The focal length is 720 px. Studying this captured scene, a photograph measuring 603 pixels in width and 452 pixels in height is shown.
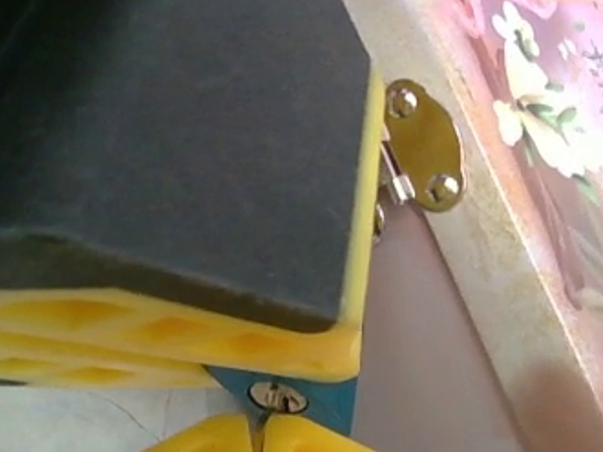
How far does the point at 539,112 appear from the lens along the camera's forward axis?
0.448 feet

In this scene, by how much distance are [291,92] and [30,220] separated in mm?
29

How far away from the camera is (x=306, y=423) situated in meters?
0.09

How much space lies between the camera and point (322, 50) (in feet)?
0.24

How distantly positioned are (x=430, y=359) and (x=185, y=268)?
0.268 feet

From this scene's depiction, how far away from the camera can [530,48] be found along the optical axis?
5.65 inches

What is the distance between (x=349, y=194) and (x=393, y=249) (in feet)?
0.18

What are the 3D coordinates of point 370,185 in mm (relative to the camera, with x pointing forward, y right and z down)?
(75, 7, -4)

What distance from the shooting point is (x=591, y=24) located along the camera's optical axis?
163 mm

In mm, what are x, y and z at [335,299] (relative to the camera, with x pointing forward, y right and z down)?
(64, 3, 6)

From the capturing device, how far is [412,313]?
0.404 feet

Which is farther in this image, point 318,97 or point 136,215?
point 318,97

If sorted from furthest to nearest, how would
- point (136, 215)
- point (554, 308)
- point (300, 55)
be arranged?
1. point (554, 308)
2. point (300, 55)
3. point (136, 215)

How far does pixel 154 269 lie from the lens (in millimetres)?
48

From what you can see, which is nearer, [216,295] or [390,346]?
[216,295]

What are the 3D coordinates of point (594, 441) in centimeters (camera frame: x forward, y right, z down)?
(11.4, 4.4, 3.3)

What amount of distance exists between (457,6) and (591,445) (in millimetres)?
77

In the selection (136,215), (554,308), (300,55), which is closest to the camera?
(136,215)

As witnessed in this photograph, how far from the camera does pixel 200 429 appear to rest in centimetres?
8.8

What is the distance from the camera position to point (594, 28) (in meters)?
0.16

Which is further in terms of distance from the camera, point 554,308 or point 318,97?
point 554,308
